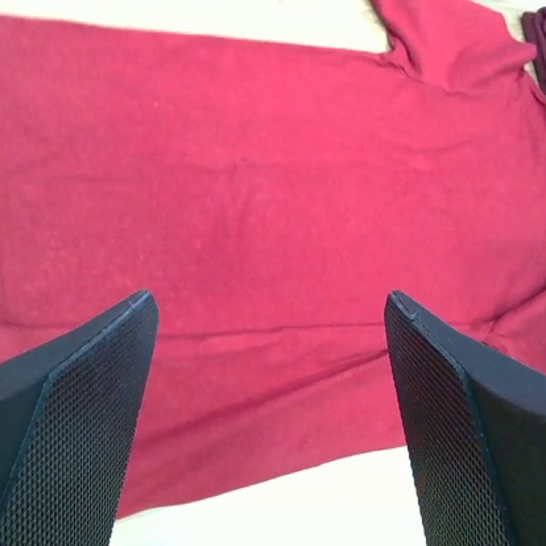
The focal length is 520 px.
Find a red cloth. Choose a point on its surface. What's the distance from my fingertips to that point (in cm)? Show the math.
Where the fingertips would meet: pixel (267, 301), depth ≈ 14.9 cm
Red cloth: pixel (267, 183), depth ≈ 43.9 cm
Forward = object depth − fingertip depth = 43.9 − 14.9 = 29.0 cm
Right of the fingertips ≈ -1.3 cm
Down from the fingertips ≈ -6.3 cm
Distance = √(forward² + right² + down²) = √(29.0² + (-1.3)² + (-6.3)²) = 29.7 cm
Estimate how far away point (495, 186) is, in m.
0.549
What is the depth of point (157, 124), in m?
0.412
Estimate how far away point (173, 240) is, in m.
0.393
